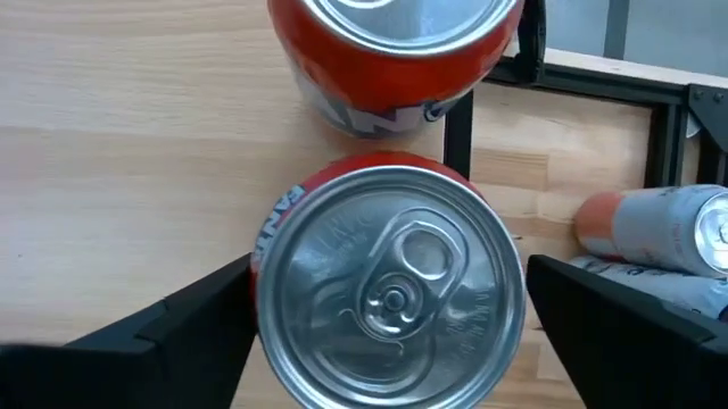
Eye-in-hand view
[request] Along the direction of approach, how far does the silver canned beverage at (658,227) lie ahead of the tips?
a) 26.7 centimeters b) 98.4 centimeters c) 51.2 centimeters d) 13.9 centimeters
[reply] d
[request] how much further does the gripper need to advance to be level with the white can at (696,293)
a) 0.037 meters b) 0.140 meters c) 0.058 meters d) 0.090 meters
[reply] d
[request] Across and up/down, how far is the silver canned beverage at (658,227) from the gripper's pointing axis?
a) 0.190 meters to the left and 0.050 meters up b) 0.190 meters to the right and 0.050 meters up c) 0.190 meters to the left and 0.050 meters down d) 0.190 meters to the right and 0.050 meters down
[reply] d
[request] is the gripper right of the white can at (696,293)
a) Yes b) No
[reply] b
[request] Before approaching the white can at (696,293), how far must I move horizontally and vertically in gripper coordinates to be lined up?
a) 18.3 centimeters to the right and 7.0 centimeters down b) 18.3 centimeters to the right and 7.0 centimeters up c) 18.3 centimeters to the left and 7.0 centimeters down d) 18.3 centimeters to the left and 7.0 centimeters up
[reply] a
